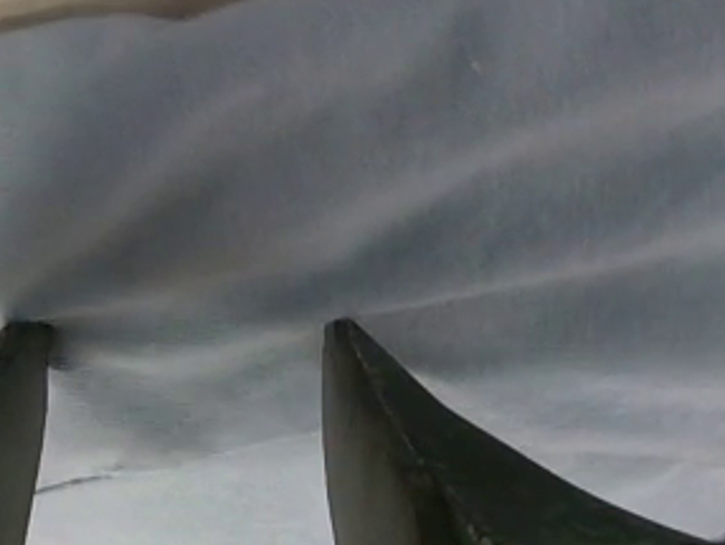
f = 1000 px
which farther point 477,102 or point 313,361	Point 313,361.
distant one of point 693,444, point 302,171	Point 693,444.
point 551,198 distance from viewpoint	13.1 cm.
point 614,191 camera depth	13.1 cm.
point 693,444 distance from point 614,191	6.2 cm.
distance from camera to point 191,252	13.3 cm.
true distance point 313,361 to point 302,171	3.9 cm.
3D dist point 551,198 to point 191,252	4.7 cm.
